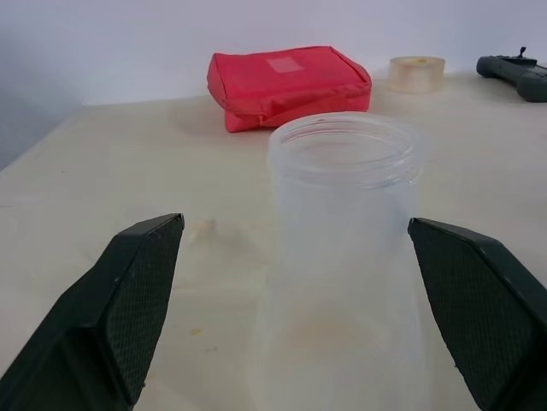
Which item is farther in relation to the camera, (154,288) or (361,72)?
(361,72)

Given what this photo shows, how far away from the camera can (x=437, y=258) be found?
0.087m

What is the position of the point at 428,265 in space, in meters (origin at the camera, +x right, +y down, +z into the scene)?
(0.042, 0.016, 0.091)

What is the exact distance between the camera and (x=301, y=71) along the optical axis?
0.517 meters

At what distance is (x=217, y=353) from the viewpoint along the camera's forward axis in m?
0.177

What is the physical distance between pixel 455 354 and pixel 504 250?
2.6 centimetres

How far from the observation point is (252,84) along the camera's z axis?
1.595 ft

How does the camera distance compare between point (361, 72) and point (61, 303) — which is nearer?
point (61, 303)

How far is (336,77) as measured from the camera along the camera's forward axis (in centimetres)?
49.5

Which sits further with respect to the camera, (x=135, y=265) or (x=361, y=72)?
(x=361, y=72)

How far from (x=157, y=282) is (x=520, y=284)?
0.075m

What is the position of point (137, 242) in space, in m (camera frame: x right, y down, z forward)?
(-0.029, 0.008, 0.072)

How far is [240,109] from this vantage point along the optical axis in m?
0.461

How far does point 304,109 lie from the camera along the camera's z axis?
0.477 meters

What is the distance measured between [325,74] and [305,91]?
5.7 centimetres

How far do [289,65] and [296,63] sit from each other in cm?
1.4

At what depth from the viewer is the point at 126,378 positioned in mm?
64

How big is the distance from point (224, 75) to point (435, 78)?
0.388 metres

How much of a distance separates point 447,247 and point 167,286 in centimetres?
7.1

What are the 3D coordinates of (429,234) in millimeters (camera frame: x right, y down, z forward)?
(43, 8, 92)

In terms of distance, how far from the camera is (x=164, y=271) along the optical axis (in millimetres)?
85
